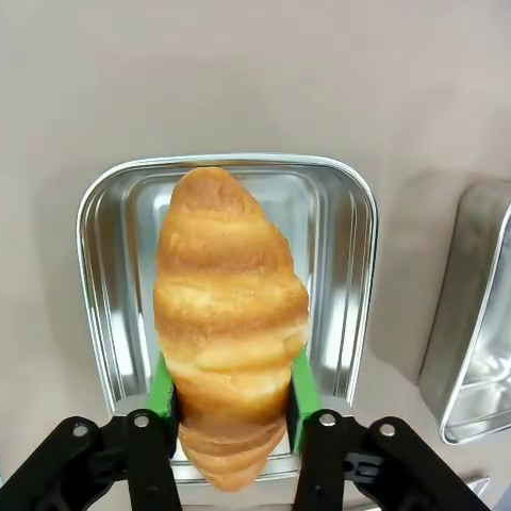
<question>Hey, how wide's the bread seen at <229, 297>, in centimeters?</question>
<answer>4.8 cm</answer>
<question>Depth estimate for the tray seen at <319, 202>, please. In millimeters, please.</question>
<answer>206 mm</answer>
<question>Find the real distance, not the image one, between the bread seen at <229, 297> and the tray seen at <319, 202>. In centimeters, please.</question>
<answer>11.2 cm</answer>
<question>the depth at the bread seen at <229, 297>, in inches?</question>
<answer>4.5 in</answer>
